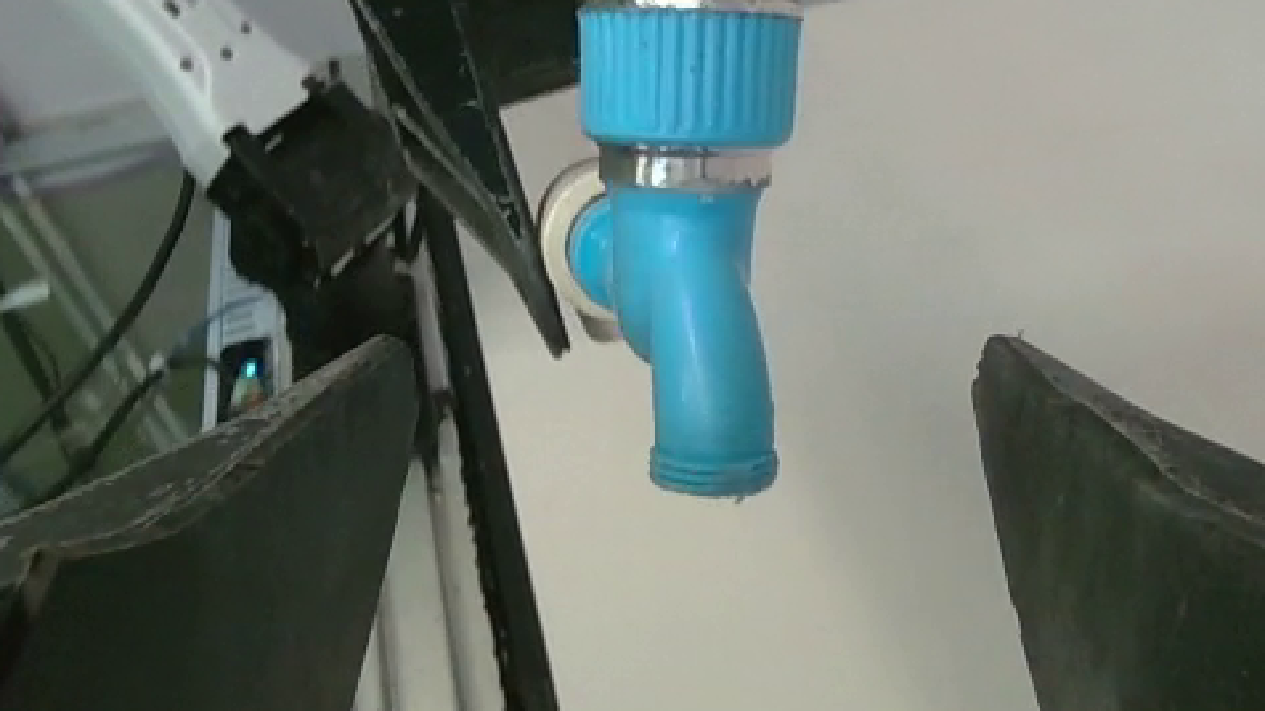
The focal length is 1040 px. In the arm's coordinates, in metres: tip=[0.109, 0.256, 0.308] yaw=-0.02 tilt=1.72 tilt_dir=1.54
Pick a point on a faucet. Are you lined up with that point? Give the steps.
Faucet: pixel (688, 41)
Going straight down, the gripper lands at: (698, 401)
Gap right in the picture ≈ 0.002 m
Gap up in the picture ≈ 0.037 m
Picture right, in the arm's axes = (cos(yaw), sin(yaw)) = (cos(-0.02), sin(-0.02)) = (1.000, -0.020)
Picture up, in the arm's axes = (-sin(yaw), cos(yaw)) = (0.020, 1.000)
Move = gap right * picture right + gap up * picture up = 0.002 * (1.000, -0.020) + 0.037 * (0.020, 1.000) = (0.003, 0.037) m
Target = tip + move = (0.109, 0.256) + (0.003, 0.037) = (0.112, 0.293) m
Distance to move = sqrt(0.003^2 + 0.037^2) = 0.037 m
Lined up (within 0.02 m)? 0.037 >= 0.02, so no
